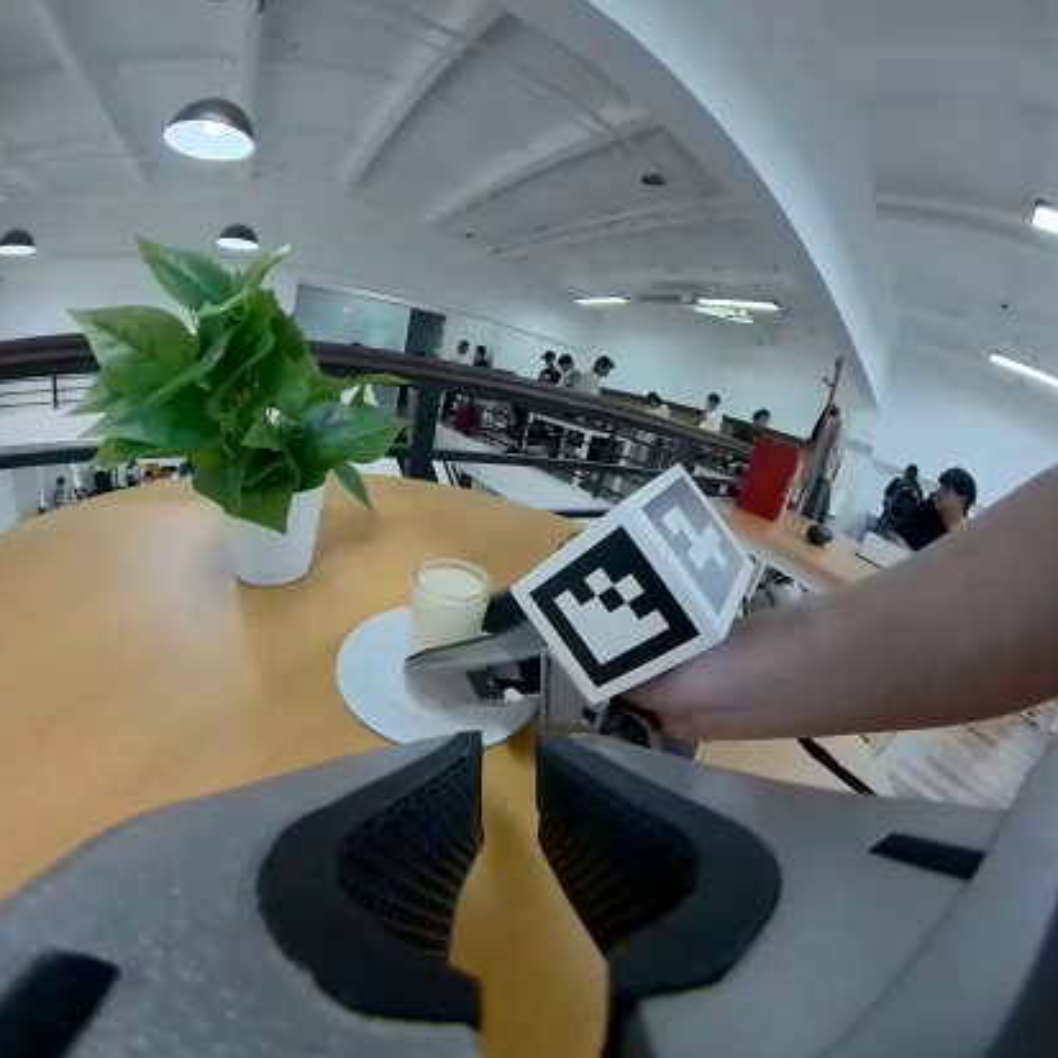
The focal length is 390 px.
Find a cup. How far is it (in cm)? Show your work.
Pixel: (449, 598)
Edge pixels: (411, 607), (485, 607)
Span in the image = 485 - 411 = 74 px
Physical span: about 4.9 cm
Depth = focal length * physical span / span in the image = 390 * 4.9 / 74 = 25.8 cm
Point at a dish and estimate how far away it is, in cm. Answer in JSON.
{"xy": [365, 677], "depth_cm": 25.6}
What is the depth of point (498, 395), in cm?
100.4
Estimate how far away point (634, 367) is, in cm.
578.9
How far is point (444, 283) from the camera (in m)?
5.252
